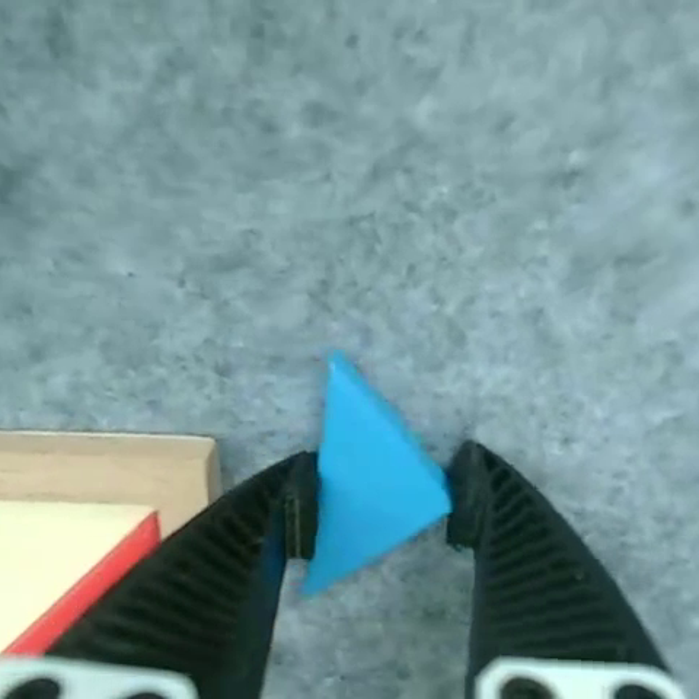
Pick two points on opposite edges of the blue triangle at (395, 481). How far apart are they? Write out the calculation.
Physical size ~ 2.2 cm
Edges: (318, 472), (447, 487)
Size in the image = sqrt((447 - 318)**2 + (487 - 472)**2) = 130 px
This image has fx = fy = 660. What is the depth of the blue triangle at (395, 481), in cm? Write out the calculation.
Distance = focal length * physical size / size in the image = 660 * 2.2 / 130 = 11.2 cm
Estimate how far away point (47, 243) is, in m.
0.10
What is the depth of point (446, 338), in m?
0.11
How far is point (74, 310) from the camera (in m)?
0.11
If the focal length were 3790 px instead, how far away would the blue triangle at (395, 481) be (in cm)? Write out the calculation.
Distance = focal length * physical size / size in the image = 3790 * 2.2 / 130 = 64.1 cm
